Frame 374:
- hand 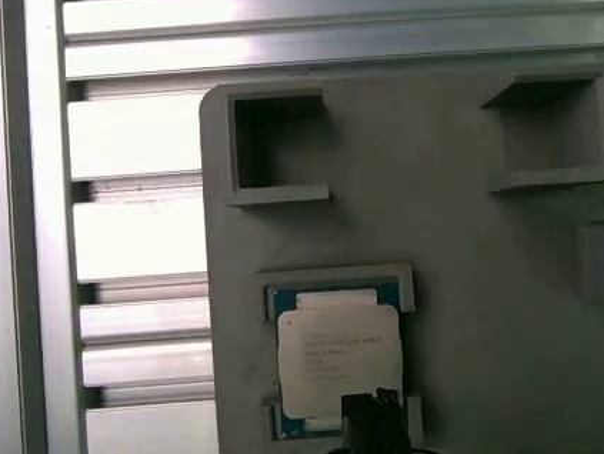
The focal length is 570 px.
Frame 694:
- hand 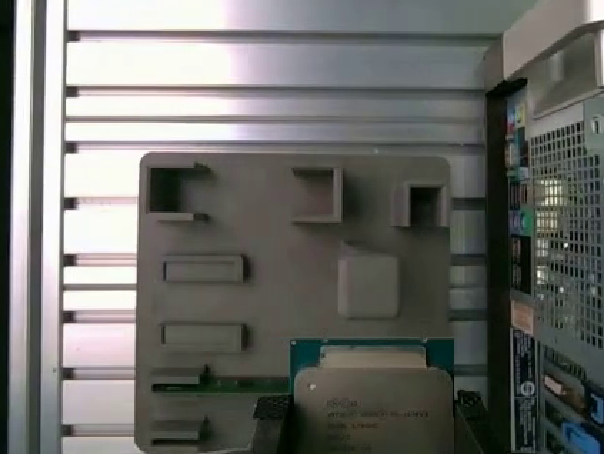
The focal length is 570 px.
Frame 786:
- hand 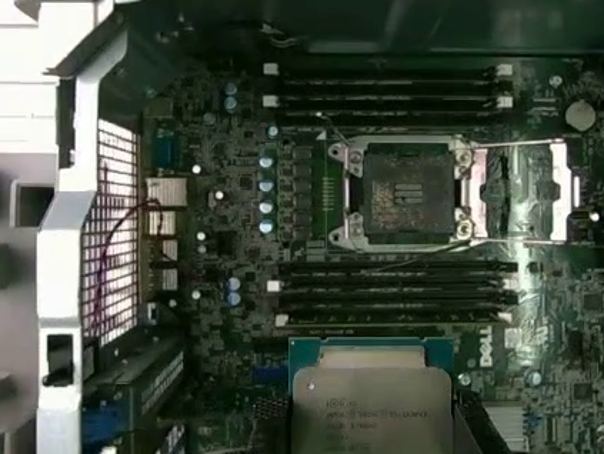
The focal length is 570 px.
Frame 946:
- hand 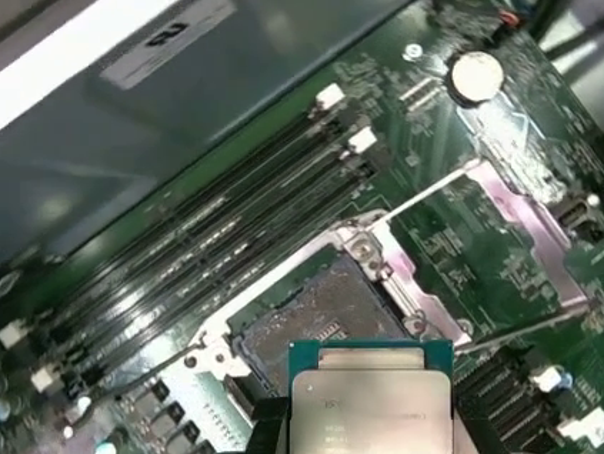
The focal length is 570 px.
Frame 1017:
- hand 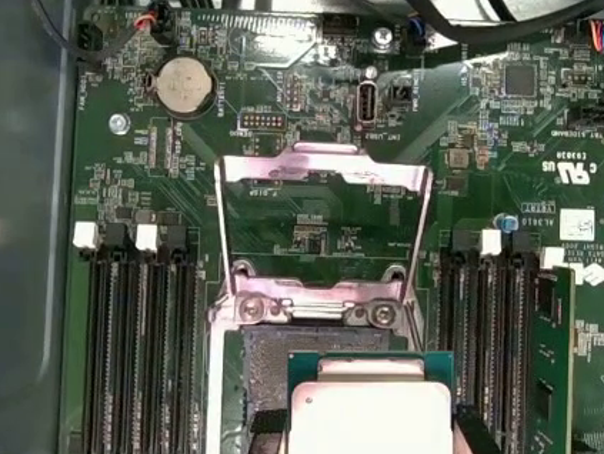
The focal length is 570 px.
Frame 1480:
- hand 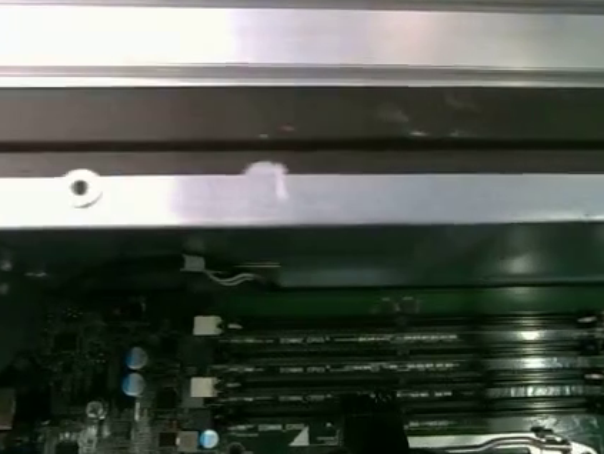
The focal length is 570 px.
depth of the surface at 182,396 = 8.2 in
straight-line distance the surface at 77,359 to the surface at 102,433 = 1.1 in
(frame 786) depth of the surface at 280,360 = 14.6 in
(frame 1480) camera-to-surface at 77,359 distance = 8.4 in
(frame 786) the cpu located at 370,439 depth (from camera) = 6.0 in
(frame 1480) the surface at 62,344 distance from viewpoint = 8.5 in
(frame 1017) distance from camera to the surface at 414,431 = 5.8 in
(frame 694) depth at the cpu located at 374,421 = 5.9 in
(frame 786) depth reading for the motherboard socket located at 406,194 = 14.3 in
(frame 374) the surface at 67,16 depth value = 8.9 in
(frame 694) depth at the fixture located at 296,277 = 15.7 in
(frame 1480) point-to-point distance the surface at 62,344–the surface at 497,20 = 9.3 in
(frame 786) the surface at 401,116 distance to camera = 14.2 in
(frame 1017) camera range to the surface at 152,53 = 8.2 in
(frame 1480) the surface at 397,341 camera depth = 8.3 in
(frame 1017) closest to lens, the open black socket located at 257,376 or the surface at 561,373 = the surface at 561,373
